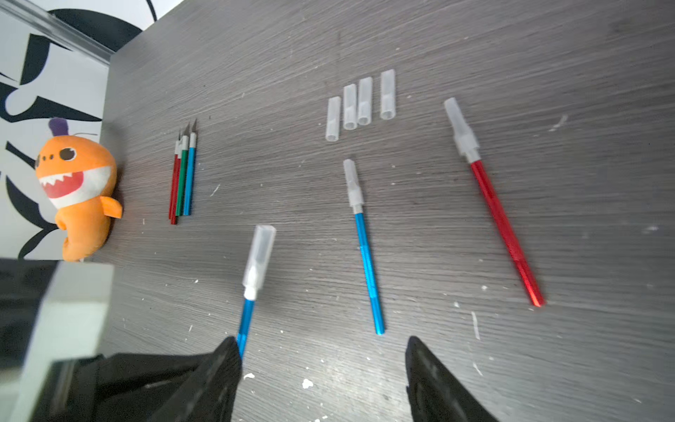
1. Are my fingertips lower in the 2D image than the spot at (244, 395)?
no
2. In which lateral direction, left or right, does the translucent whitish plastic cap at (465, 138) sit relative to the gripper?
right
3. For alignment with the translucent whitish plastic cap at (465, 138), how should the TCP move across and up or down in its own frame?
right 10.0 cm, up 5.6 cm
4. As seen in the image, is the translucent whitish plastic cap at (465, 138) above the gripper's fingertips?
yes
